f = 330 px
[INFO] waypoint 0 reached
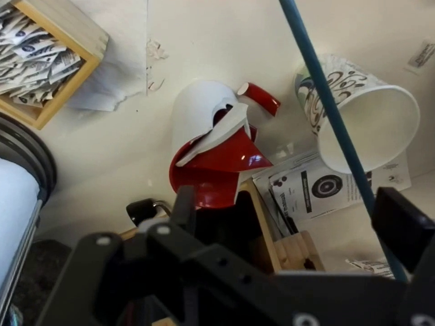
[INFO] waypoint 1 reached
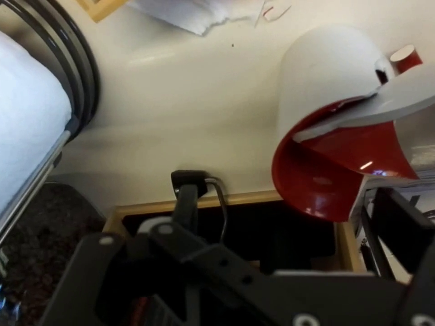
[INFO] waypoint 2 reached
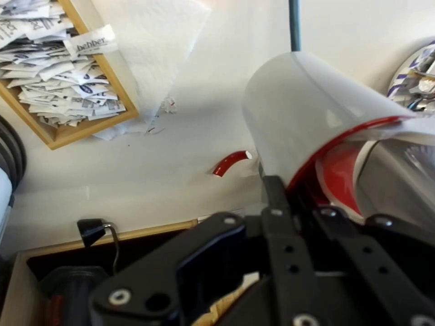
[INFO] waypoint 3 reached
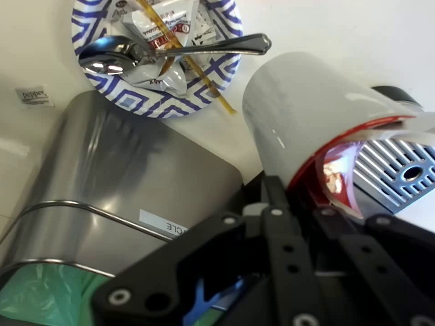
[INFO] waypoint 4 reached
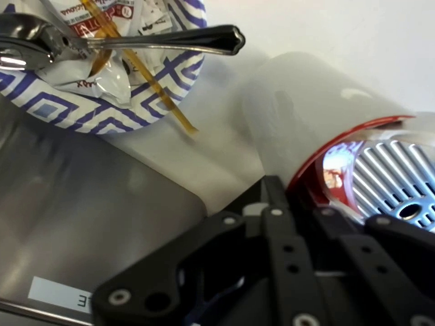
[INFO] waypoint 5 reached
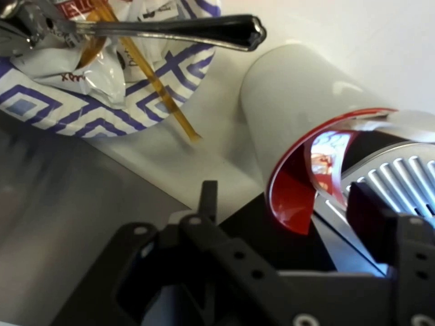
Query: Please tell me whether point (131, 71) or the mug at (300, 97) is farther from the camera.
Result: point (131, 71)
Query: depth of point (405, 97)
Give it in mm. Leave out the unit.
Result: 282
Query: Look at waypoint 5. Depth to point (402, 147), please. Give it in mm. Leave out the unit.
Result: 266
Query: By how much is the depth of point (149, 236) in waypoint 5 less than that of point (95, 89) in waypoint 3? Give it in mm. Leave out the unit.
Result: 247
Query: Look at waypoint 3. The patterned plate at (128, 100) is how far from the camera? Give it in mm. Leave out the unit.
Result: 332
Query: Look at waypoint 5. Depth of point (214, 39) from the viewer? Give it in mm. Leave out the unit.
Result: 182
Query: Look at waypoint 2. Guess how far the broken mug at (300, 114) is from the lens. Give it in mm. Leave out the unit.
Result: 163
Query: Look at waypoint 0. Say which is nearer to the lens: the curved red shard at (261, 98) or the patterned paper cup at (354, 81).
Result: patterned paper cup
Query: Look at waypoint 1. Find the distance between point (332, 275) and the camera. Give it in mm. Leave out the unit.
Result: 95
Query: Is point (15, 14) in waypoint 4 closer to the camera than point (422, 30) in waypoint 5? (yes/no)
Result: yes
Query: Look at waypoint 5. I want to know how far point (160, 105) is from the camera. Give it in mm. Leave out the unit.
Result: 216
